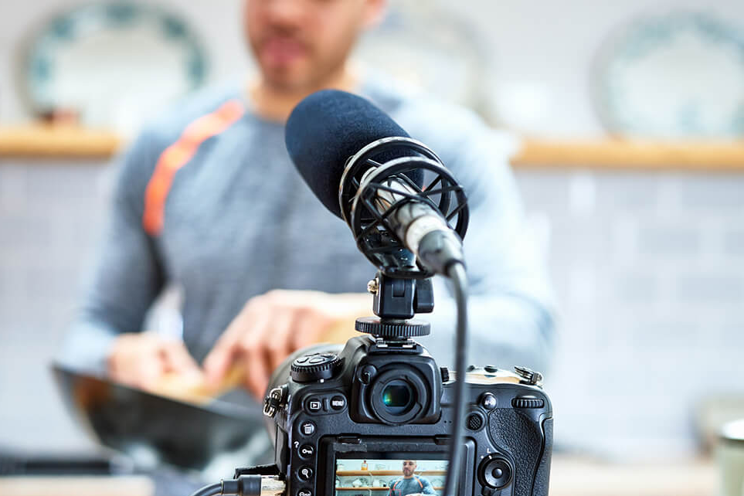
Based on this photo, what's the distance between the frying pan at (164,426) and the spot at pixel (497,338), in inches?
15.5
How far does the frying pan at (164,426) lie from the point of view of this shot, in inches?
66.1
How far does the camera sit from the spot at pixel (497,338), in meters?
1.784
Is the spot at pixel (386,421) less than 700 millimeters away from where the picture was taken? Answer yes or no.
no
